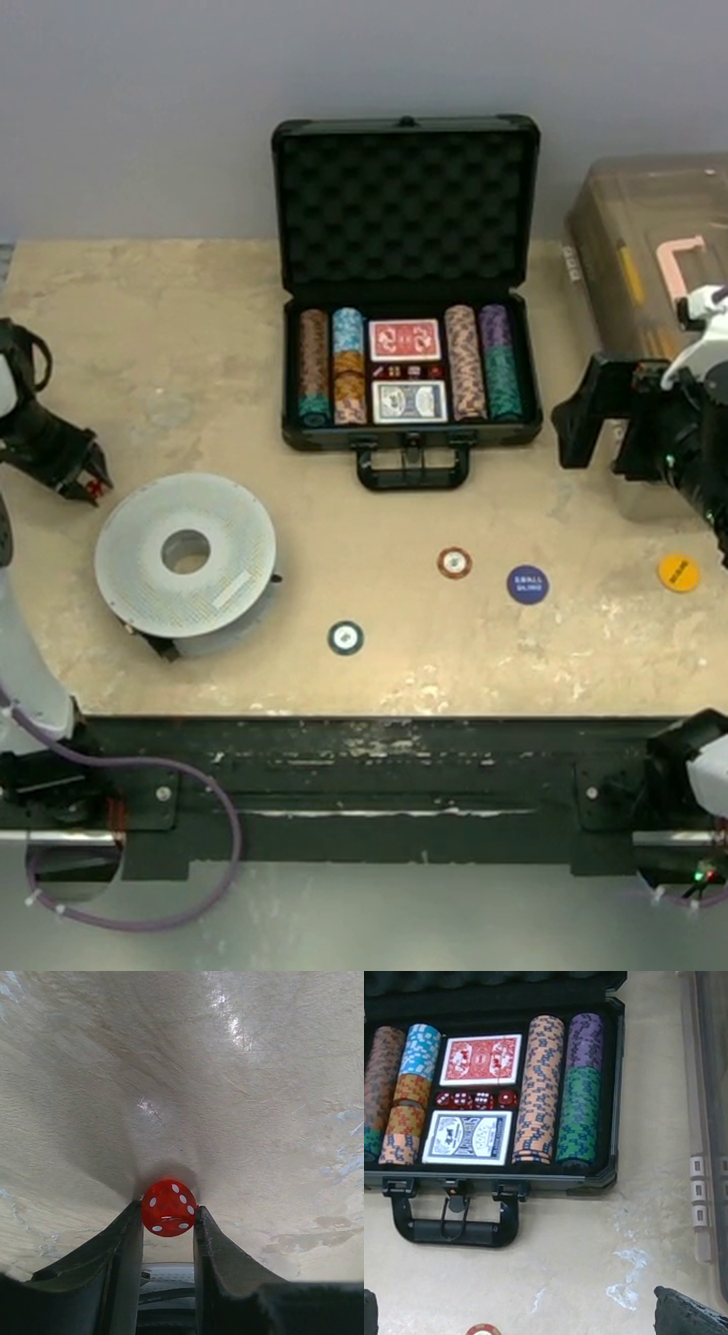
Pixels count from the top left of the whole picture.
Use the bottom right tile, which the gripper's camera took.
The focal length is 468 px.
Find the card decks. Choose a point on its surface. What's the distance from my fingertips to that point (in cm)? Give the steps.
Where the fingertips would meet: pixel (513, 1303), depth ≈ 14.8 cm
Card decks: pixel (481, 1058), depth ≈ 53.6 cm
Ahead = object depth - fingertip depth = 53.6 - 14.8 = 38.8 cm
Right of the fingertips ≈ -4.2 cm
Down from the fingertips ≈ -21.2 cm
Distance = √(ahead² + right² + down²) = √(38.8² + (-4.2)² + (-21.2)²) = 44.4 cm
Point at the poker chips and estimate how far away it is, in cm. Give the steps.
Position in the image: (539, 1058)
Opposite edges: (521, 1087), (558, 1092)
Size in pixels = √((558 - 521)² + (1092 - 1087)²) = 37 px
Real size ≈ 3.9 cm
Distance from the camera = focal length × real size / size in pixels = 468 × 3.9 / 37 = 49.3 cm
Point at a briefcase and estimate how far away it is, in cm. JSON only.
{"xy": [469, 1181], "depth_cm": 46.8}
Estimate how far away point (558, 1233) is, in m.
0.477
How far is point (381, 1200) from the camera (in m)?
0.534
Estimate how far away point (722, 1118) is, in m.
0.345
